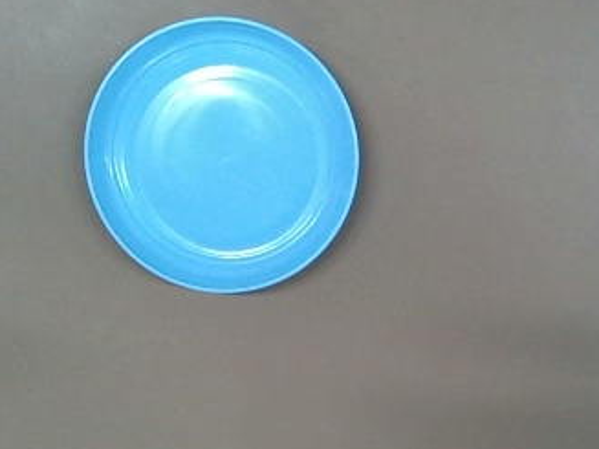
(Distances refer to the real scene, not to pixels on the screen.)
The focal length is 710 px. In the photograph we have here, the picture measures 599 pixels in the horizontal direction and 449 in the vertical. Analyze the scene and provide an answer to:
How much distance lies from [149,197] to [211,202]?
4.7 cm

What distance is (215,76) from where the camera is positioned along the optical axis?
1.746 feet

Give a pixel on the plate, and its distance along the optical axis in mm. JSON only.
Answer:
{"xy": [224, 156], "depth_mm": 540}

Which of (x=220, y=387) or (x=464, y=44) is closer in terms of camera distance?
(x=464, y=44)

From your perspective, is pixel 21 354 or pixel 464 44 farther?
pixel 21 354

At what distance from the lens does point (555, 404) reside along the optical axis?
554 millimetres

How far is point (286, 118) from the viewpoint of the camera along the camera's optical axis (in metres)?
0.534

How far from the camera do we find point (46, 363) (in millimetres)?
569

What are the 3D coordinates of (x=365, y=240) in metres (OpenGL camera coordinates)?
(0.051, -0.013, -0.546)

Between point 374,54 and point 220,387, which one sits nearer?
point 374,54

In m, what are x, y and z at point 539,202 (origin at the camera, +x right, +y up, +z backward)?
(0.185, 0.017, -0.536)

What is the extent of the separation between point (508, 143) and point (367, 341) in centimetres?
18.8

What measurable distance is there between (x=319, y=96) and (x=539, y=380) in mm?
283

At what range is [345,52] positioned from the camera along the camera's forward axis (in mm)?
531

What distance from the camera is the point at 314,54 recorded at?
1.745 ft

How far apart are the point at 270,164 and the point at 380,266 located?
11.5cm

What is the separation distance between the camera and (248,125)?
537 millimetres

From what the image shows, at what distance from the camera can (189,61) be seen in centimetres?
53.0
